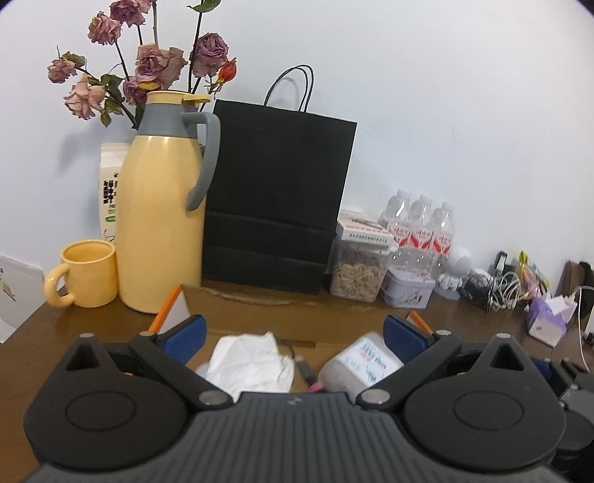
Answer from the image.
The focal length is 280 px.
* **the yellow mug at 87,279 z-depth (millimeters):** 314
* **the container at 362,366 ↔ the yellow thermos jug at 162,230 distance (millimeters):** 289
* **the yellow thermos jug at 162,230 depth (millimeters):** 331
* **farthest of the tin at 408,292 and the container at 362,366:** tin
* **viewer distance to the black paper bag at 278,197 (millimeters):** 476
* **point 247,300 distance from lens (millimeters):** 341
* **the black paper bag at 278,197 to the seed jar at 358,271 straight line (millimeters):** 201
* **greater camera distance (point 433,133, point 102,295):** point 433,133
